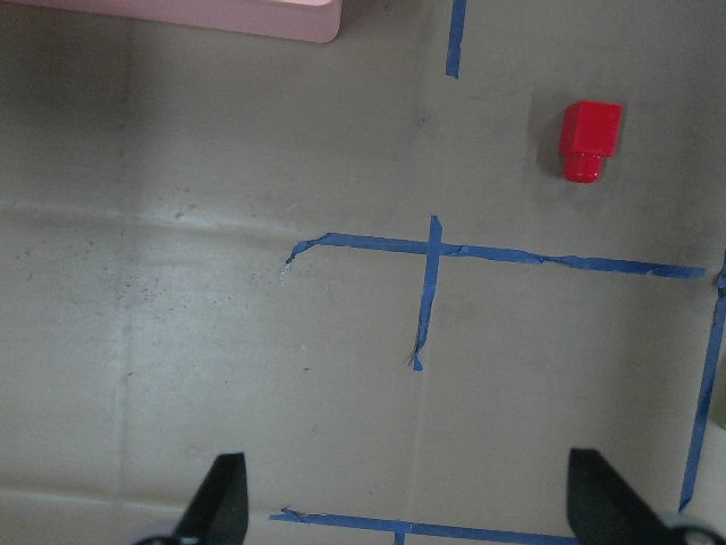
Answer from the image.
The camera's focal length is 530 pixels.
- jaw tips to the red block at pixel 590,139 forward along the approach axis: 9 inches
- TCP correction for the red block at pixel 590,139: right by 6 inches, up by 5 inches
